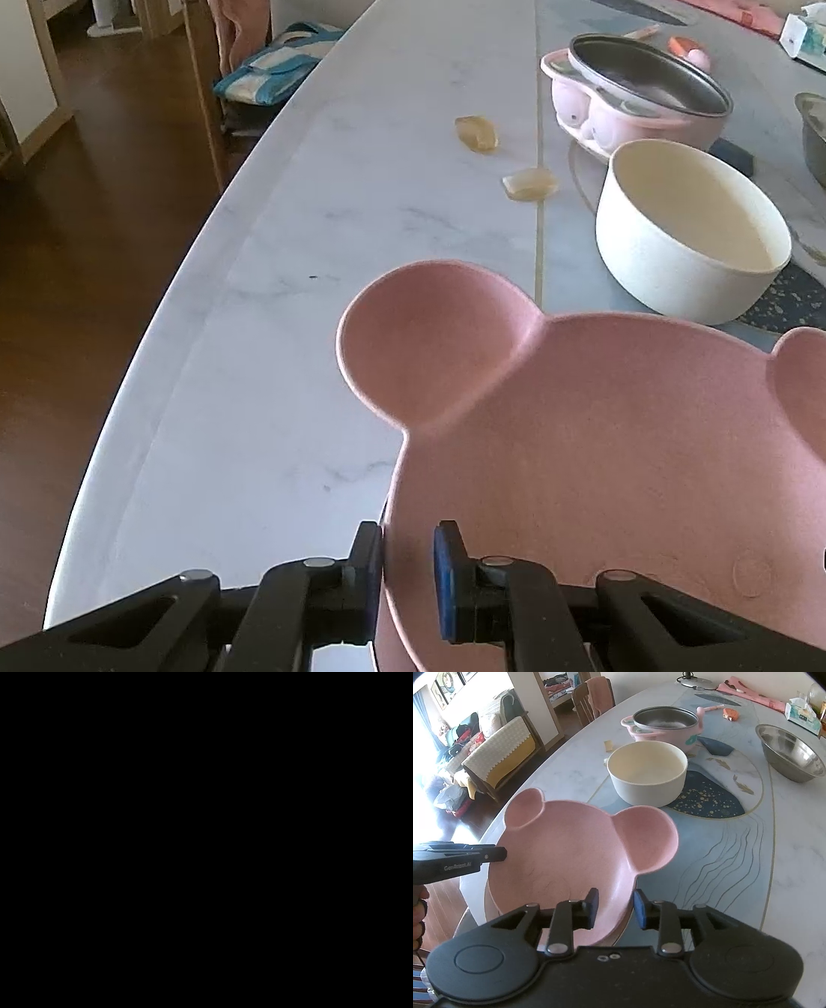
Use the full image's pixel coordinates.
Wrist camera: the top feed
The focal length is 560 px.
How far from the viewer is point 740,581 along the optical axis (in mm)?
172

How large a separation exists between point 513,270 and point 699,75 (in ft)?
0.82

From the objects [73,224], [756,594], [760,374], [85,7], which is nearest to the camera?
[756,594]

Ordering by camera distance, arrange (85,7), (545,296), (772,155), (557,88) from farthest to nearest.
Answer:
(85,7) → (772,155) → (557,88) → (545,296)

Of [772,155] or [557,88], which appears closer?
[557,88]

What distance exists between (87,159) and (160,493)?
1863 mm

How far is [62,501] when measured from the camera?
0.91 meters

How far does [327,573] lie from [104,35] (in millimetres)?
3310

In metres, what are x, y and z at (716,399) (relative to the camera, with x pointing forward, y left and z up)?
(0.194, -0.118, -0.022)

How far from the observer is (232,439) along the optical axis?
23.1cm

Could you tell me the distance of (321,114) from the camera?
0.40 metres

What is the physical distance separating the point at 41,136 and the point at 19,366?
1088mm

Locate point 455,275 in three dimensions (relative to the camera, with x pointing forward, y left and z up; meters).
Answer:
(0.196, -0.015, 0.021)

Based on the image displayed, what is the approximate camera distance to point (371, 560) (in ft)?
0.36

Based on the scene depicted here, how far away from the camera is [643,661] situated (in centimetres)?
6.4

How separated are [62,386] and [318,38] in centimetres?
92.8

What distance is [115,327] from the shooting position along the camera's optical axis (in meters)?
1.18

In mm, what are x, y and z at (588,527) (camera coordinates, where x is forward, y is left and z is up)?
(177, -60, -64)

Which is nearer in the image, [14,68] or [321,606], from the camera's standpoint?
[321,606]

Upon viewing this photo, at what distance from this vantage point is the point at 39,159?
1638mm

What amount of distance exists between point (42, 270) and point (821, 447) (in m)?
1.64

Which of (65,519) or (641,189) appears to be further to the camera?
(65,519)

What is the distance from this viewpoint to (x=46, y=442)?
3.246 ft
